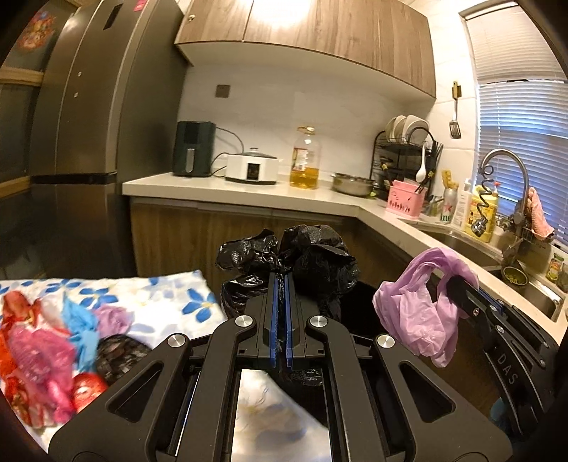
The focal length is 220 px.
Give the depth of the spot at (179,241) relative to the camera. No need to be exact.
0.82 metres.

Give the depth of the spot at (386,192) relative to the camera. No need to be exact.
1.21 metres.

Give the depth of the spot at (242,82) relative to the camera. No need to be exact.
1.12 metres.

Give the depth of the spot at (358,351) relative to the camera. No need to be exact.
0.07 metres.

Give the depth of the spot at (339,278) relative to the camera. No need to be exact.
0.11 metres.

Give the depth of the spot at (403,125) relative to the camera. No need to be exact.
0.97 metres.

